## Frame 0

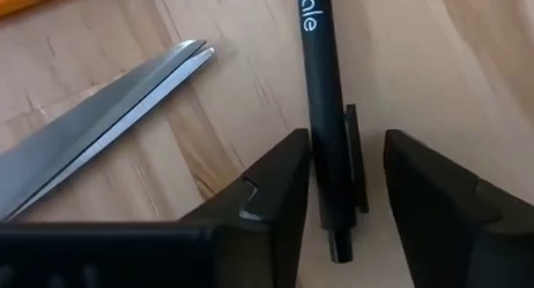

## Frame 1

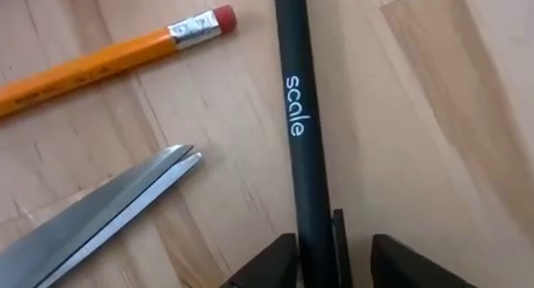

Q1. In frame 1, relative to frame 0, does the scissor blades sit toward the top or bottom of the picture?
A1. bottom

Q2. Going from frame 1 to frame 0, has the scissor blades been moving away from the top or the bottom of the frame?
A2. the bottom

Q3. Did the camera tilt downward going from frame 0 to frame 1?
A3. no

